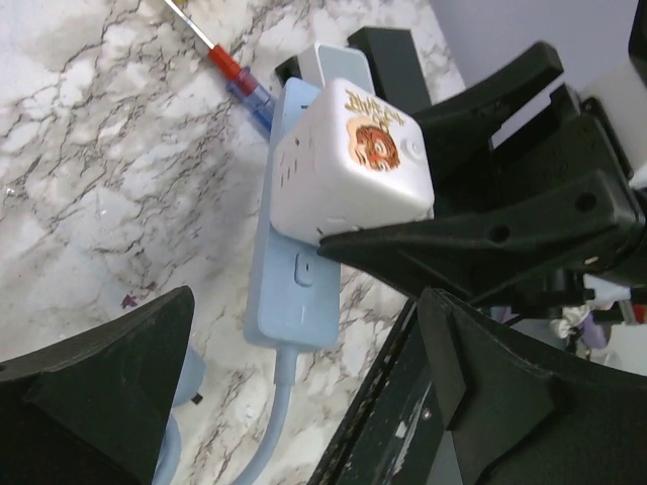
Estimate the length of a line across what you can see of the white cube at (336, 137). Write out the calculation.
Physical size ≈ 6.4 cm
Edge pixels: (324, 88), (359, 228)
Size in pixels = √((359 - 324)² + (228 - 88)²) = 144 px
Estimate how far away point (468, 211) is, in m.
0.221
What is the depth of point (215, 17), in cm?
31.6
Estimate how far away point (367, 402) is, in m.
0.390
